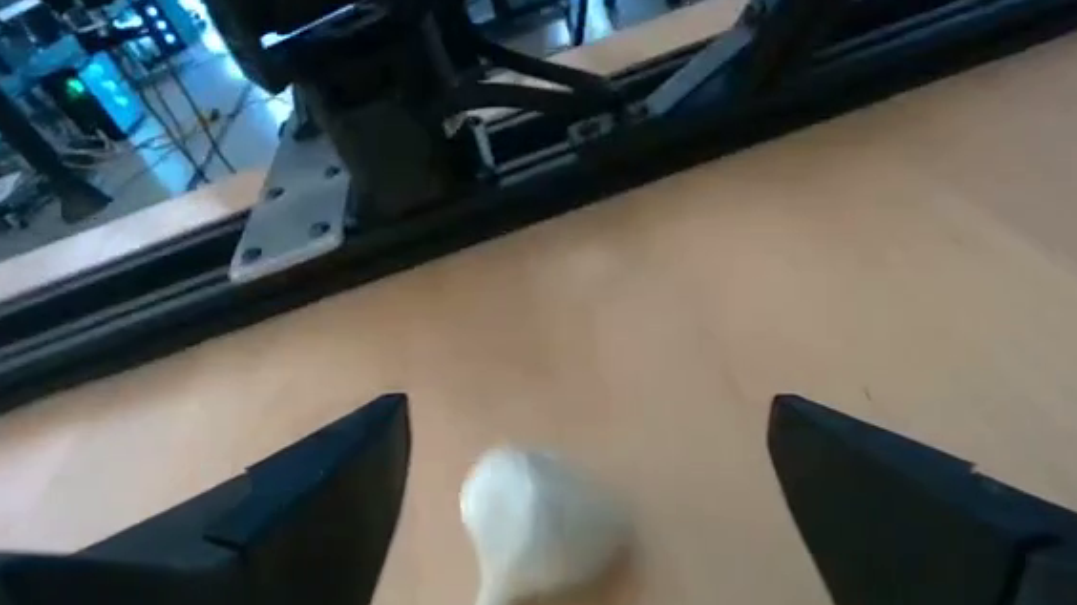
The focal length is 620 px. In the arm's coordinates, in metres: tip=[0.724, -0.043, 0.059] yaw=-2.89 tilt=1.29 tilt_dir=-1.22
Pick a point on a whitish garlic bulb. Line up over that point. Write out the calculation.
Whitish garlic bulb: at (537, 527)
Where the gripper would land: (643, 546)
Error right in the picture ≈ -0.018 m
Error up in the picture ≈ -0.003 m
Picture right, in the arm's axes = (cos(yaw), sin(yaw)) = (cos(-2.89), sin(-2.89)) = (-0.969, -0.249)
Picture up, in the arm's axes = (-sin(yaw), cos(yaw)) = (0.249, -0.969)
Move = error right × picture right + error up × picture up = -0.018 × (-0.969, -0.249) + (-0.003) × (0.249, -0.969) = (0.017, 0.007) m
New position = tip + move = (0.724, -0.043) + (0.017, 0.007) = (0.741, -0.036) m
Length of the move = √(0.017² + 0.007²) = 0.018 m
Lined up before the move (within 0.02 m)? 0.018 < 0.02, so yes
